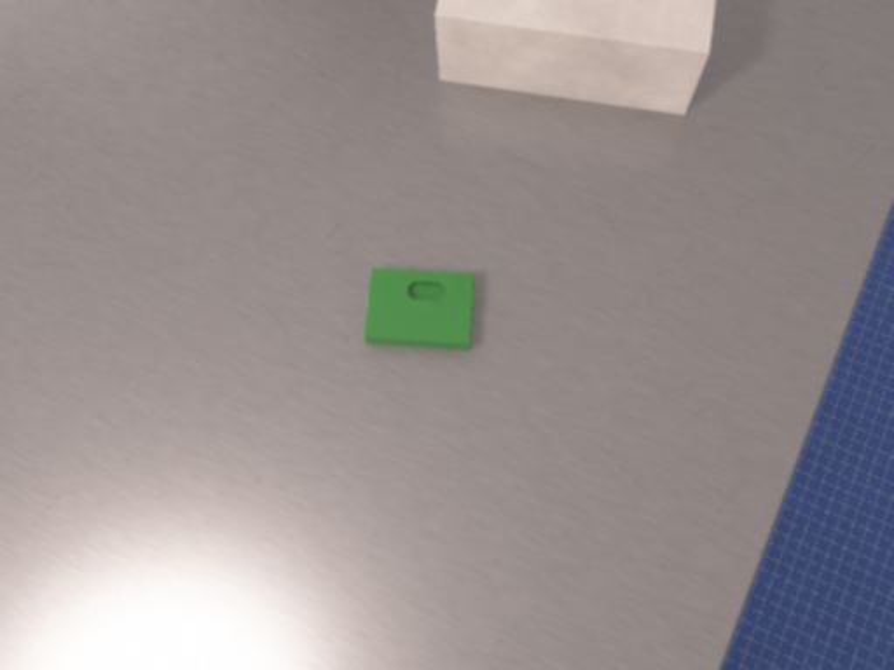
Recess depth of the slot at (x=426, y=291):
0.5 cm
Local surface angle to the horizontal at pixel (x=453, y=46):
90°
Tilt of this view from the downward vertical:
18°
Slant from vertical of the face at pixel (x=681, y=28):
90°
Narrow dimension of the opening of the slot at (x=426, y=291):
1.2 cm
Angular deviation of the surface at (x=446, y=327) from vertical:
90°
